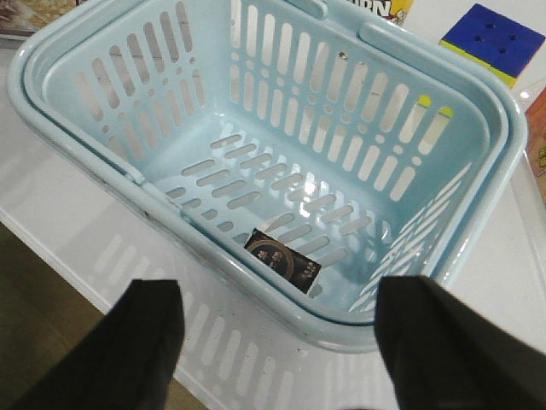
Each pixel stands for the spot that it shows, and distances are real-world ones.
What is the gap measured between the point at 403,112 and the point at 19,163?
0.402 metres

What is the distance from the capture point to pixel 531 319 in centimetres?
40.2

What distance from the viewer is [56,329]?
1138 mm

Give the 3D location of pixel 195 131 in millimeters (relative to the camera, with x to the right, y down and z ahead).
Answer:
(-85, -72, 480)

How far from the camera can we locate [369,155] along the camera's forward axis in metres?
0.407

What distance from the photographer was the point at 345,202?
44.9 cm

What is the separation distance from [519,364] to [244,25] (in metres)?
0.378

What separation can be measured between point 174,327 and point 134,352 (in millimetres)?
20

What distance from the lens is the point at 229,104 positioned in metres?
0.488

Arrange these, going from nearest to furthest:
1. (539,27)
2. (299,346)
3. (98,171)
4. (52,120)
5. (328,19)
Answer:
(98,171) < (52,120) < (328,19) < (299,346) < (539,27)

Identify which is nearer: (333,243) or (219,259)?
(219,259)

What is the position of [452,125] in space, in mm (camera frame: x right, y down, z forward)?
(140, -54, 324)

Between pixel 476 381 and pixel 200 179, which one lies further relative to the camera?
pixel 200 179

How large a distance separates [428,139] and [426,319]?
0.931ft

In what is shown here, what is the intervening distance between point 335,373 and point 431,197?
6.85 inches

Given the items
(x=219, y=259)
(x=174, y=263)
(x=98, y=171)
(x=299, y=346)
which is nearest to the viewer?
(x=219, y=259)

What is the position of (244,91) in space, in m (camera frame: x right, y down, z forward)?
(-0.028, -0.113, 0.460)

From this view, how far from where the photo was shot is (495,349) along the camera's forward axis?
3.00 inches

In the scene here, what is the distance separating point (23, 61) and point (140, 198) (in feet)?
0.451

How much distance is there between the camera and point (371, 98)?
369 mm

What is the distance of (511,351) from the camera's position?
2.99 inches

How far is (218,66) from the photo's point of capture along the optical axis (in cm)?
44.5

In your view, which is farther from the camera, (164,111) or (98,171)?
(164,111)
